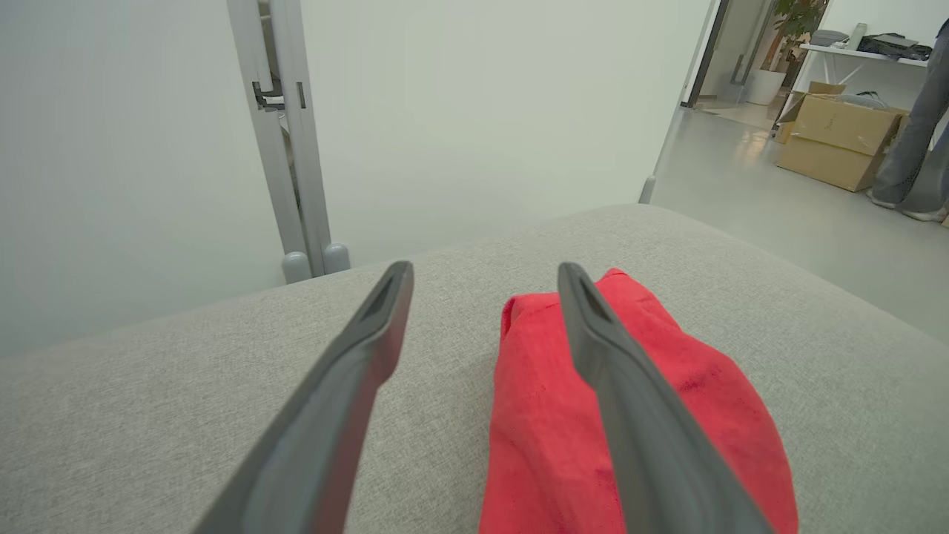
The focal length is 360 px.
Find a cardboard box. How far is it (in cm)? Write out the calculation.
Position in the image: (841, 136)
Edges: (824, 181), (851, 104)
Size in the image = sqrt((851 - 824)^2 + (181 - 104)^2) = 82 px
True size ≈ 49.0 cm
Distance from the camera = focal length * true size / size in the image = 360 * 49.0 / 82 = 215.1 cm
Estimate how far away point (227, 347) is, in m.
0.260
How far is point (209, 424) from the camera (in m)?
0.206
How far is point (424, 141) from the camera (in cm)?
63.4
